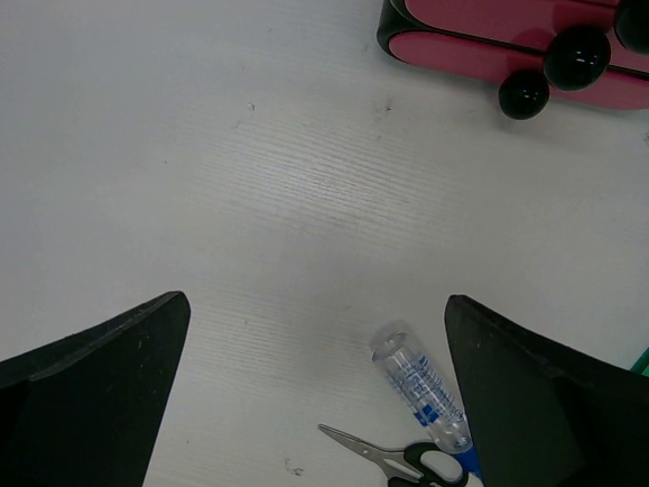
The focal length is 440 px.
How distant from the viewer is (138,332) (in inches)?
4.45

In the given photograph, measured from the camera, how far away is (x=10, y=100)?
1.037 feet

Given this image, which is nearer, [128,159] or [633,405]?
[633,405]

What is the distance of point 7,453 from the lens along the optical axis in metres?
0.068

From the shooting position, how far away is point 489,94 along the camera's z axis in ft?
1.017

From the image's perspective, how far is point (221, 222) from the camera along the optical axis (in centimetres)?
31.7

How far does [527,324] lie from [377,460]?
0.150 meters

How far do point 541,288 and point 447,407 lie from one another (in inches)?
4.36

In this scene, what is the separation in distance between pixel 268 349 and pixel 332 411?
0.066m

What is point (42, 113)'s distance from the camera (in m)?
0.316

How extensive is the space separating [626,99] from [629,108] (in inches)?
0.66

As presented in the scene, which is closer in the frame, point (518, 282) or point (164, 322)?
point (164, 322)

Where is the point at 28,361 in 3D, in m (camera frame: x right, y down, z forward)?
(-0.059, 0.023, 0.087)

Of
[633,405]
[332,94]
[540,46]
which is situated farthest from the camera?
[332,94]

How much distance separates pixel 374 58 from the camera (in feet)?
1.018

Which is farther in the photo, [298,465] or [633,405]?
[298,465]

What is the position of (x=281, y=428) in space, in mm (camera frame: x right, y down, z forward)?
(-32, 137, 324)

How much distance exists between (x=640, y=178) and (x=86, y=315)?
416 millimetres

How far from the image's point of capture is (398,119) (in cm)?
31.2

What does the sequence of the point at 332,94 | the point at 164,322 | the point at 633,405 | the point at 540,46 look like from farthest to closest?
the point at 332,94
the point at 540,46
the point at 164,322
the point at 633,405

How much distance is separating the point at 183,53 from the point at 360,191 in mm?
159

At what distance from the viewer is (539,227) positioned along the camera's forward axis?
314 mm

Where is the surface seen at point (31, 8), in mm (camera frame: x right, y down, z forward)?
(-206, -166, 313)
